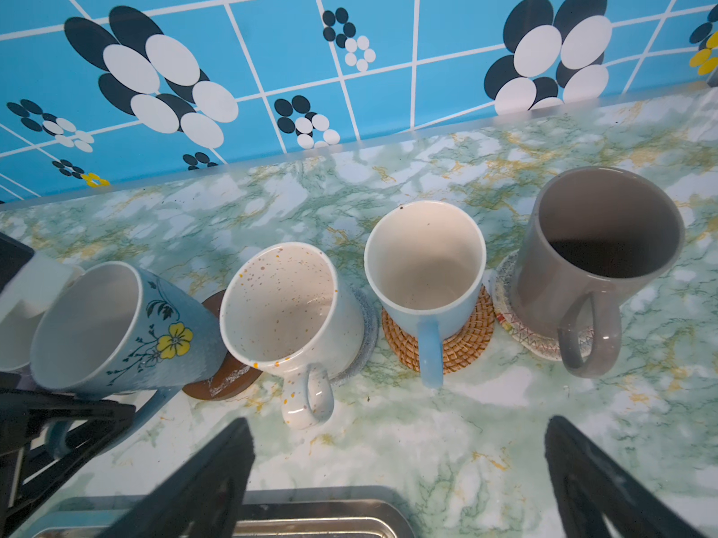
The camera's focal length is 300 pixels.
> I wonder if the point at column 313, row 510 is further away from the camera than the point at column 391, row 103. True or false?
false
> does the point at column 418, row 252 sit closer to the lens than the point at column 70, row 229 does
True or false?
true
> Tell me how far into the scene the point at column 69, row 526 sits, measured from the camera. In metres, please.
0.295 m
> Please compute the straight-line distance between the point at column 717, row 306 and the point at column 70, row 229. In metres, please.
0.787 m
> what is distance of the point at column 717, row 306 to the camera
In metres, please.
0.220 m
